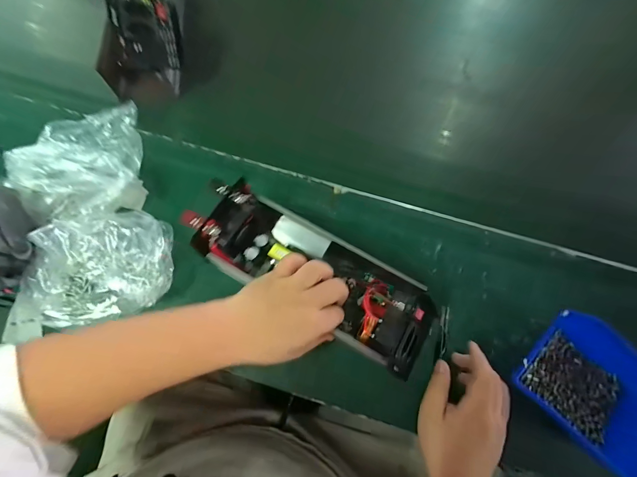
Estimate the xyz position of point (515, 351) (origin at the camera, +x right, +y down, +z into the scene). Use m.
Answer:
(0.252, 0.146, 0.378)

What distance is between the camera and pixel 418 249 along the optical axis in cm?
42.0

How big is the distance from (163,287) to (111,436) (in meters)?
0.27

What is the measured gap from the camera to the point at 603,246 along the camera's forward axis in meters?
0.68

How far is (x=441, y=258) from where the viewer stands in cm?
41.2

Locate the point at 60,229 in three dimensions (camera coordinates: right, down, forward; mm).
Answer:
(-306, -11, 350)

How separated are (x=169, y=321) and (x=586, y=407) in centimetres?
47.1

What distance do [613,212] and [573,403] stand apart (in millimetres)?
622

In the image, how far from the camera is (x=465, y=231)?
42.2 cm

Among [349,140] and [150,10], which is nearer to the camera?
[150,10]

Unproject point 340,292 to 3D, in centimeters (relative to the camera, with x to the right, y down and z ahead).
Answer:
(2.3, 5.7, 31.5)

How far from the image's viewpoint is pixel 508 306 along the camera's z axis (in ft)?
1.30

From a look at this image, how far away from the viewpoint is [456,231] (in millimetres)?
422

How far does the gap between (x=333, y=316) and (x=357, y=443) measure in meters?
0.23

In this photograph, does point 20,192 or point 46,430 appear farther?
point 20,192

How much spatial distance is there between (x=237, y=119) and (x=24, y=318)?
647 mm

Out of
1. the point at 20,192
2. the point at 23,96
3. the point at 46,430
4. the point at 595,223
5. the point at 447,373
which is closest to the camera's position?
the point at 46,430

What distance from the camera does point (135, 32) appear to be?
41.6cm

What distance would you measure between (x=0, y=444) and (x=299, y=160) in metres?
0.80

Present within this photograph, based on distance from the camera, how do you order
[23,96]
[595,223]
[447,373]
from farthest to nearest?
[595,223] > [23,96] > [447,373]

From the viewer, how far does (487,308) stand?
1.314ft

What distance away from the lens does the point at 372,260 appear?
35.6 cm

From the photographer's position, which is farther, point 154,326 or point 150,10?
point 150,10
